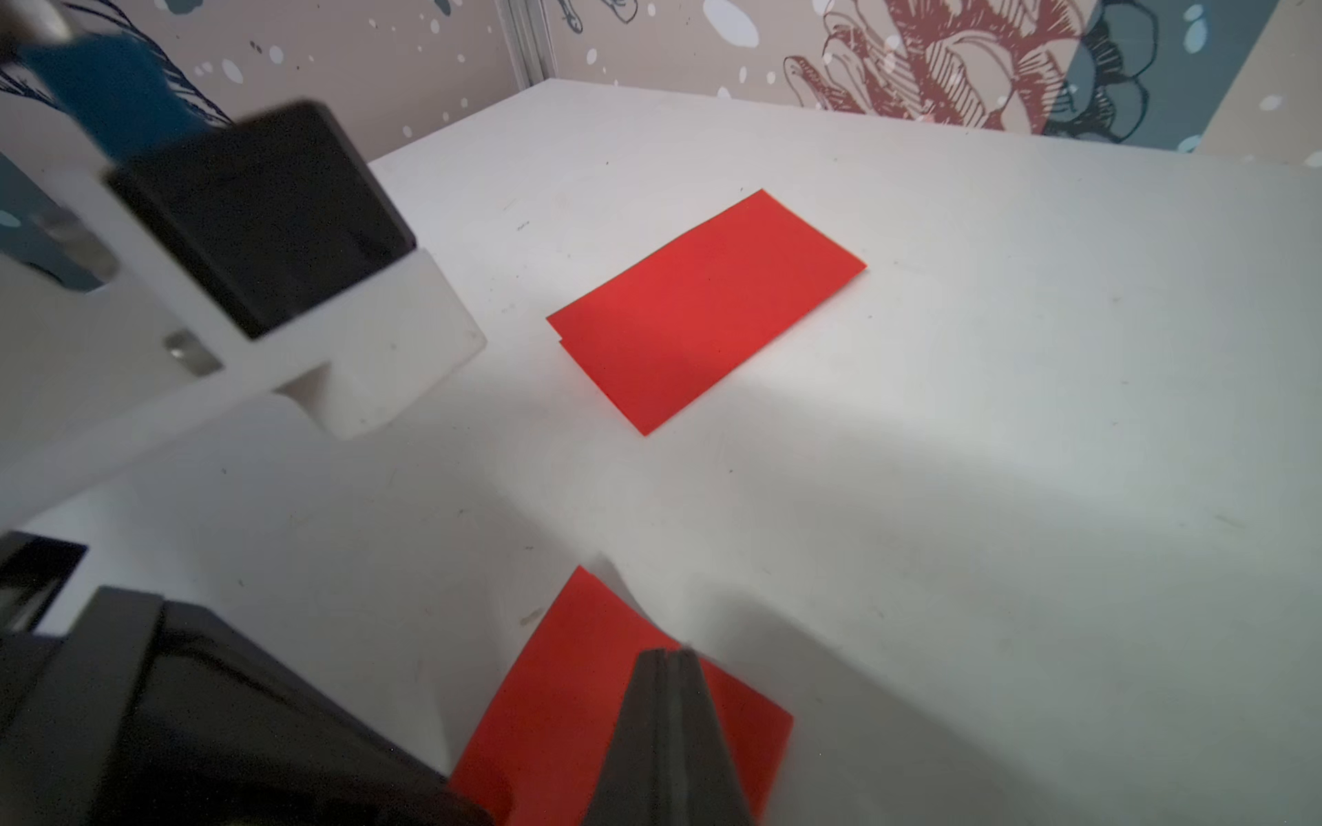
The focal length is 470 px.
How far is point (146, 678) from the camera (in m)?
0.069
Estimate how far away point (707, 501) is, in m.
0.167
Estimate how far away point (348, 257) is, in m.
0.073
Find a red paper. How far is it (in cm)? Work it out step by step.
Pixel: (699, 305)
Opposite edges: (668, 244), (751, 355)
Span in the image = √((751 − 668)² + (355 − 244)²) = 139 px
Real span ≈ 7.0 cm
Distance from the camera = focal length × real span ÷ span in the image = 470 × 7.0 ÷ 139 = 23.7 cm
